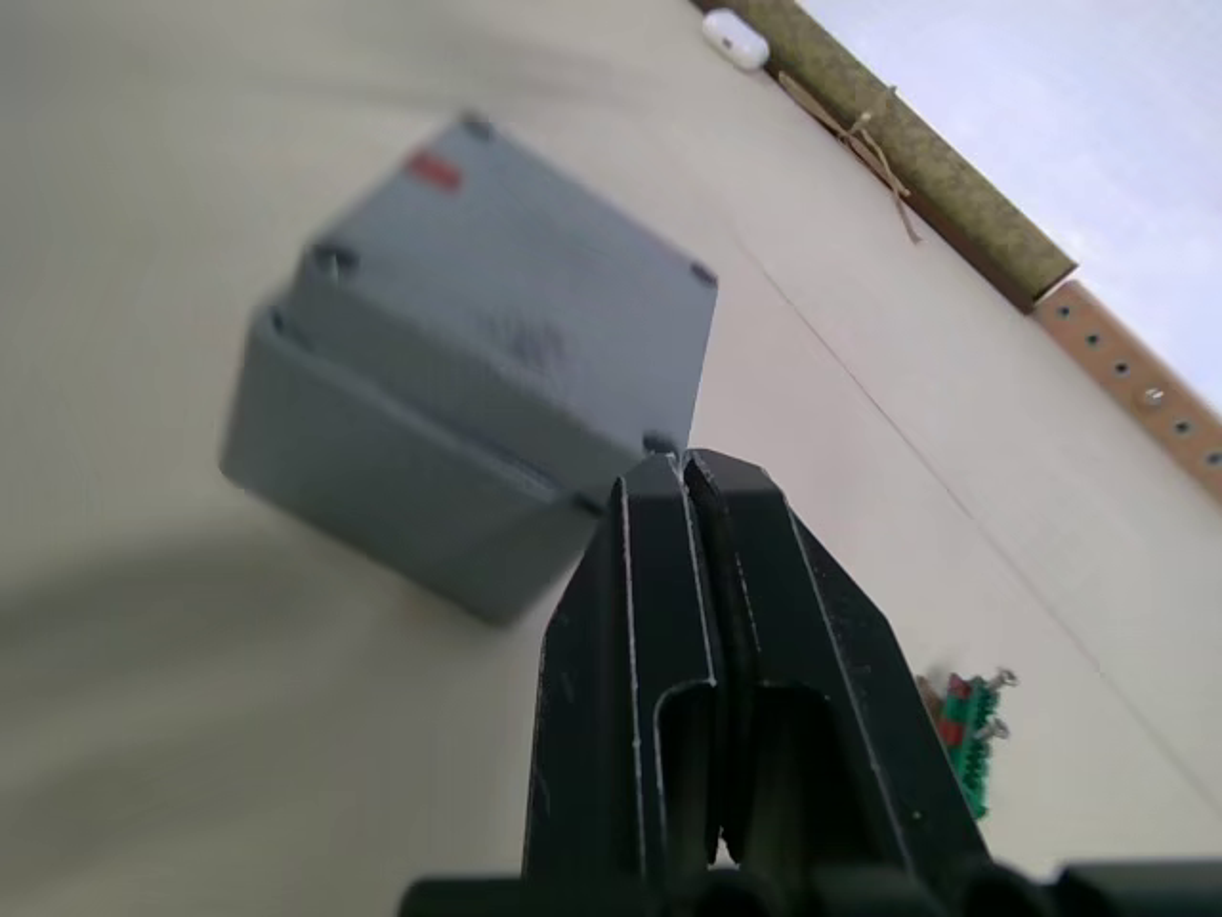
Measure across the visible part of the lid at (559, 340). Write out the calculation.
Actual size ~ 6.5 cm
Edges: (357, 208), (688, 424)
Size in the image = sqrt((688 - 357)**2 + (424 - 208)**2) = 395 px
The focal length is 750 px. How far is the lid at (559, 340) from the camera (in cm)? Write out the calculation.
Depth = focal length * actual size / size in the image = 750 * 6.5 / 395 = 12.3 cm
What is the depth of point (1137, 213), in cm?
53.0
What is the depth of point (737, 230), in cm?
35.5
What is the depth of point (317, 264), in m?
0.108
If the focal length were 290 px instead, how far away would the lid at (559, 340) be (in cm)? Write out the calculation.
Depth = focal length * actual size / size in the image = 290 * 6.5 / 395 = 4.8 cm
